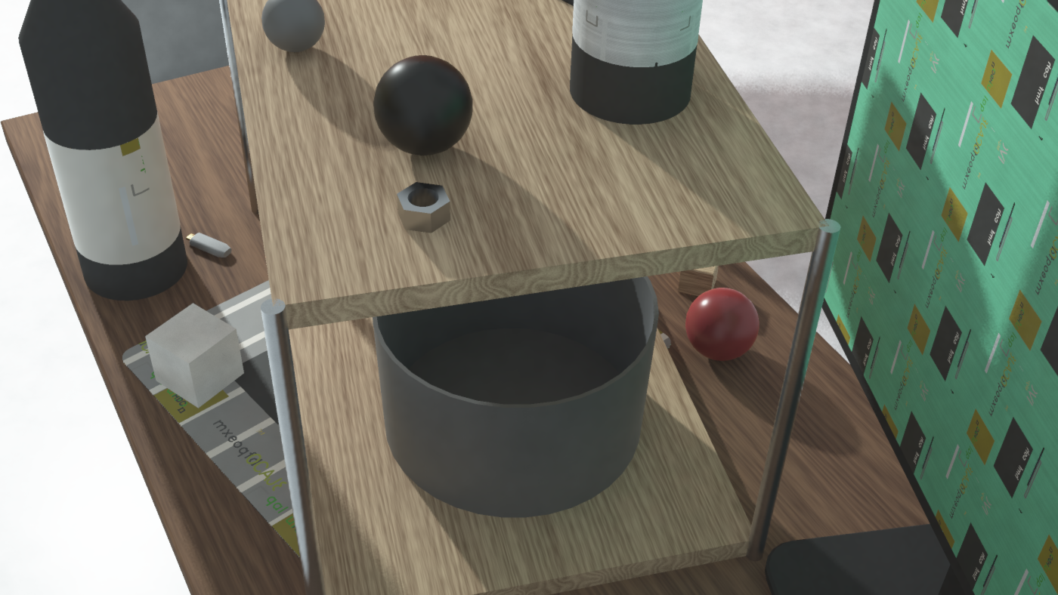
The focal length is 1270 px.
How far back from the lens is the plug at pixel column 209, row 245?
44.2 inches
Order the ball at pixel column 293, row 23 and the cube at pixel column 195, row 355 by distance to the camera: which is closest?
the ball
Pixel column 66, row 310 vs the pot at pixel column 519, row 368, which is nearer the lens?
the pot at pixel column 519, row 368
